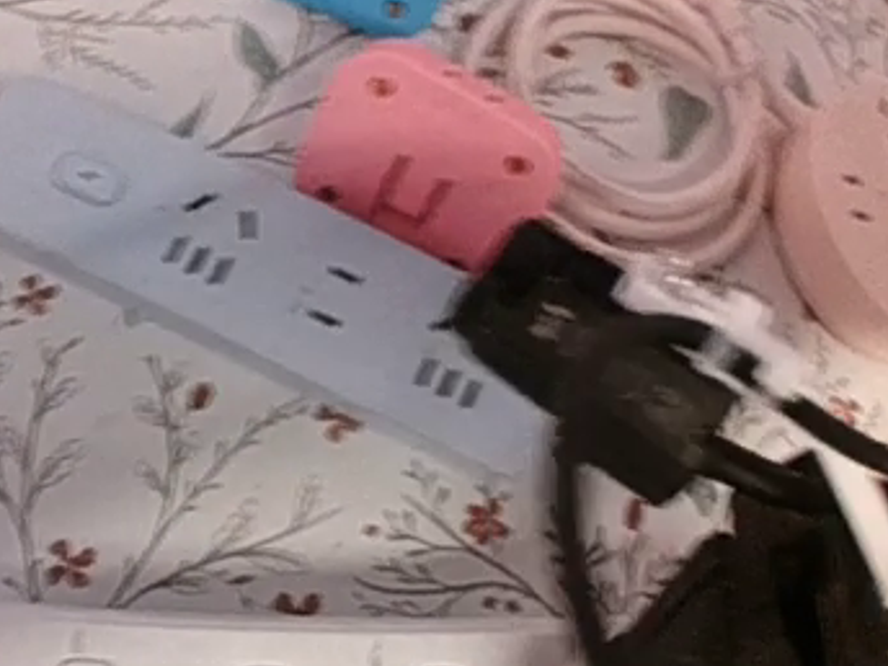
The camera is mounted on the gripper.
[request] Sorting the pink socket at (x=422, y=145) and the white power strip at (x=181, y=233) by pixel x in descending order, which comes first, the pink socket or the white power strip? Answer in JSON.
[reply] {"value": "the pink socket"}
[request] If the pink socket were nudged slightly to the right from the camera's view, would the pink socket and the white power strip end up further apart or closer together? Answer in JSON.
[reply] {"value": "further apart"}
